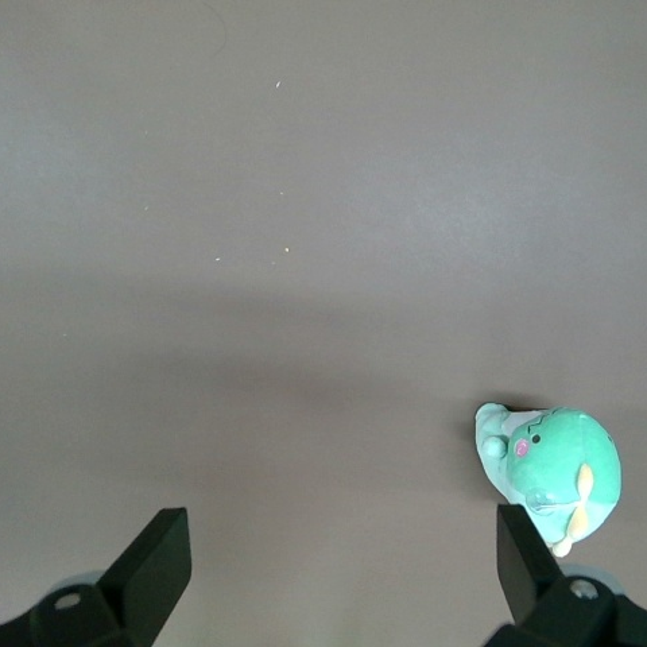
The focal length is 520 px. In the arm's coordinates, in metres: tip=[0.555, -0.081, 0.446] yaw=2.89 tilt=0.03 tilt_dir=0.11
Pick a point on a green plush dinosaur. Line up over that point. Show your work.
Green plush dinosaur: at (553, 464)
Going straight down, the gripper lands at: (376, 328)
Error right in the picture ≈ 0.158 m
Error up in the picture ≈ -0.100 m
Picture right, in the arm's axes = (cos(yaw), sin(yaw)) = (cos(2.89), sin(2.89)) = (-0.969, 0.249)
Picture up, in the arm's axes = (-sin(yaw), cos(yaw)) = (-0.249, -0.969)
Move = error right × picture right + error up × picture up = 0.158 × (-0.969, 0.249) + (-0.100) × (-0.249, -0.969) = (-0.128, 0.136) m
New position = tip + move = (0.555, -0.081) + (-0.128, 0.136) = (0.427, 0.055) m
Length of the move = √((-0.128)² + 0.136²) = 0.187 m
Lined up before moving (within 0.02 m)? 0.187 ≥ 0.02, so no
